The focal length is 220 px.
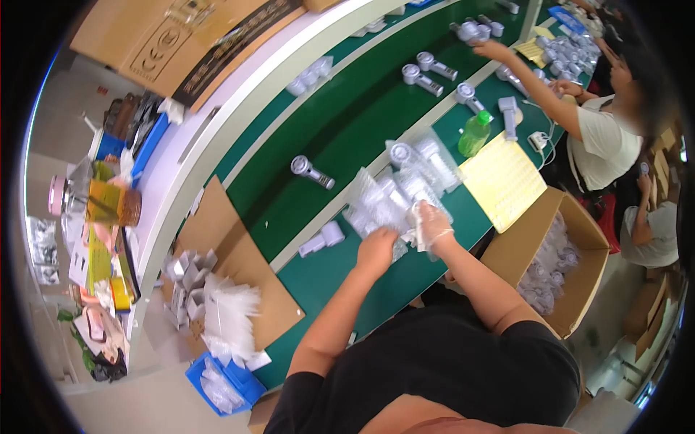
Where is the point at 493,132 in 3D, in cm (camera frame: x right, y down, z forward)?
(44.3, -28.9, 57.1)

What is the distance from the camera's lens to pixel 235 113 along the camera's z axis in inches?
9.65

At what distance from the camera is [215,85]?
0.225 m

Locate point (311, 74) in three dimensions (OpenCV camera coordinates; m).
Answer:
(-0.166, -0.569, 0.712)

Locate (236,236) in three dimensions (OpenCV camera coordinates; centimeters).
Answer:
(-46.2, 5.5, 78.4)

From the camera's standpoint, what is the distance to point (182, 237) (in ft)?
2.821

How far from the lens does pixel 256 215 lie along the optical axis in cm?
76.7

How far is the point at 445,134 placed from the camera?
2.100 feet

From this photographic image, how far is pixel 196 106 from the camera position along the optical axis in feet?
0.758

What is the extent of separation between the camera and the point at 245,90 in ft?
0.744

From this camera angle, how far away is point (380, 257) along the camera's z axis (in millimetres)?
344

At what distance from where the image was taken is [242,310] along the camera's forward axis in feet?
2.131

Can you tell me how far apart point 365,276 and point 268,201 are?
539 mm
